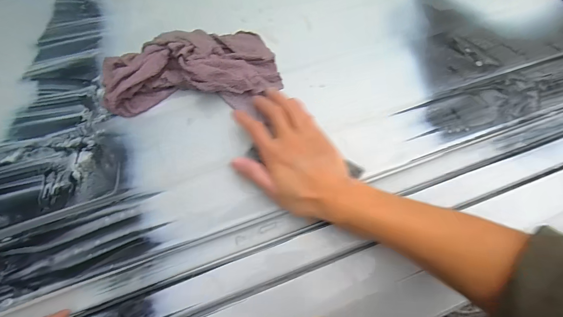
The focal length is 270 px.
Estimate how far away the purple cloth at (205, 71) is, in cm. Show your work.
Edge pixels: (102, 74), (280, 75)
Physical size ≈ 23.1 cm
Apparent size = √((280 - 102)² + (75 - 74)²) = 178 px
Depth = focal length · physical size / apparent size = 270 · 23.1 / 178 = 35.0 cm
